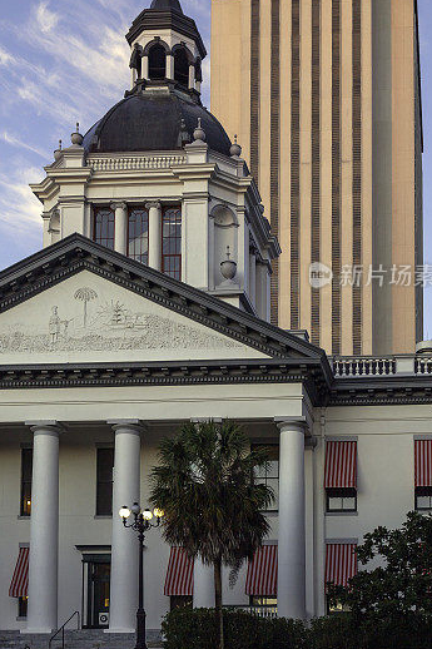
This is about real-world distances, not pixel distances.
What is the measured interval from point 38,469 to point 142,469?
4.65 m

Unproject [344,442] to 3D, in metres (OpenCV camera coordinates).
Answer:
(4.73, 4.34, 58.48)

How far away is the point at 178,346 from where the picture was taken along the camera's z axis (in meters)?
54.5

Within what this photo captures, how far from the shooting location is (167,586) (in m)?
55.7

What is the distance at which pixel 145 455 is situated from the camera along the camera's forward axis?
57.9 metres

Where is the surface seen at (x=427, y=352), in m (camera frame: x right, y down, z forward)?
(7.91, 1.05, 59.55)

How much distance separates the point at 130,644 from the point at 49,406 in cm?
900

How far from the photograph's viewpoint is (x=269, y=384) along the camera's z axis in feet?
178

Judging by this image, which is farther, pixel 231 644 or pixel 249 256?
pixel 249 256

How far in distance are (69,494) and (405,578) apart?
17.9 meters

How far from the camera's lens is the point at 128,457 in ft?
177

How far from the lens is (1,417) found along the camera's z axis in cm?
5510

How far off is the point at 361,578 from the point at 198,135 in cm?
2636

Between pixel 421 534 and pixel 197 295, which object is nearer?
pixel 421 534

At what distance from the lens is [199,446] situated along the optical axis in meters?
45.1

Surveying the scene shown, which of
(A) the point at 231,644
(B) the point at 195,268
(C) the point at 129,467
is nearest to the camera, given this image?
(A) the point at 231,644

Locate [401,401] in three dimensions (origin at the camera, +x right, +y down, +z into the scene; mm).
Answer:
(6820, 2830, 58642)

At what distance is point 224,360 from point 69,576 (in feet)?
34.0

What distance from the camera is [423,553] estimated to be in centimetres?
4443

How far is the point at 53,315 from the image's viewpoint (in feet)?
180

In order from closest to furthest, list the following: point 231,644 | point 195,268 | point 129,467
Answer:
point 231,644 < point 129,467 < point 195,268

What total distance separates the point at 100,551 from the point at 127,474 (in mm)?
5417

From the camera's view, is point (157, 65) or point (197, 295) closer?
point (197, 295)
